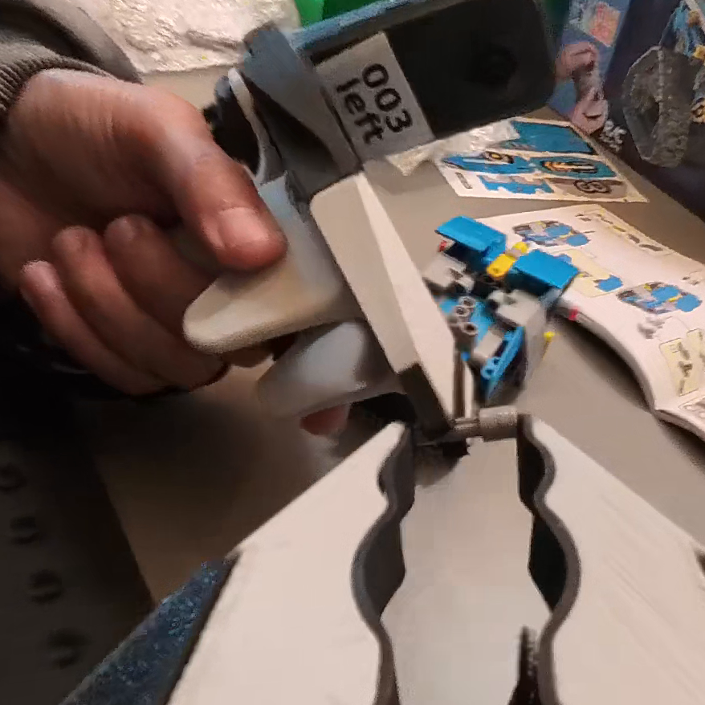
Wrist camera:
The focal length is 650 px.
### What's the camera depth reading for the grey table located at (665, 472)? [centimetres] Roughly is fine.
29 cm

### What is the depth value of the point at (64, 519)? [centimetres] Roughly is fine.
22 cm

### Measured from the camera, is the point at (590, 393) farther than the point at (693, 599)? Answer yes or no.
Yes

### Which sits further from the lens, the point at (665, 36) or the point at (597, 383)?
The point at (665, 36)

